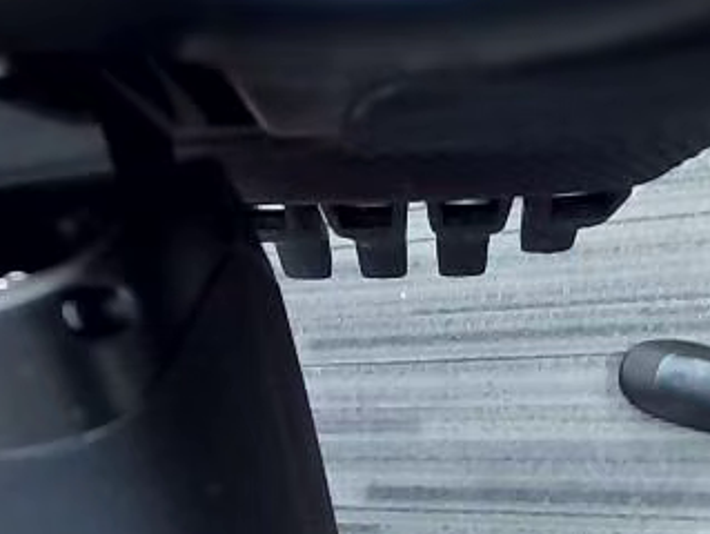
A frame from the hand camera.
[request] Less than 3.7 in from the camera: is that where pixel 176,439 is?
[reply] Yes
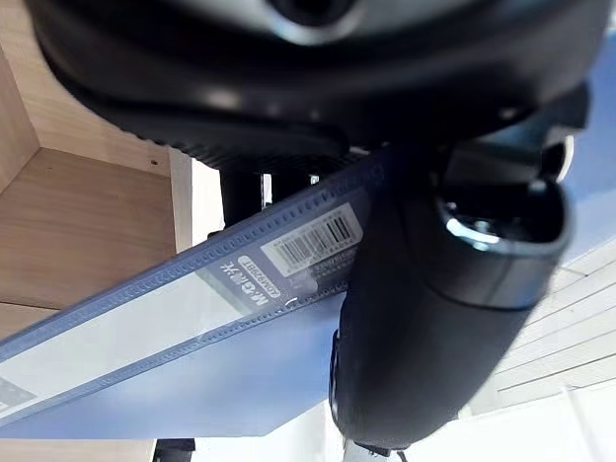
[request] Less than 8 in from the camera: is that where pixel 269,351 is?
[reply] Yes
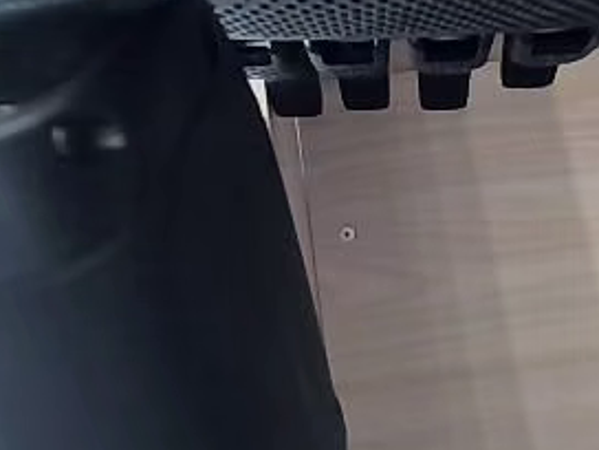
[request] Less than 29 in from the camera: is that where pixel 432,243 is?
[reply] Yes
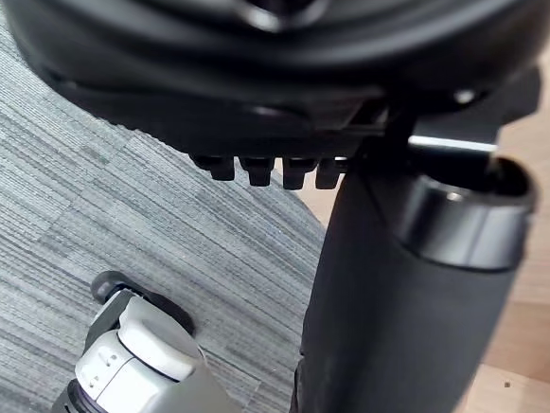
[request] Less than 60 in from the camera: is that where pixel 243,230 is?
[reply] Yes
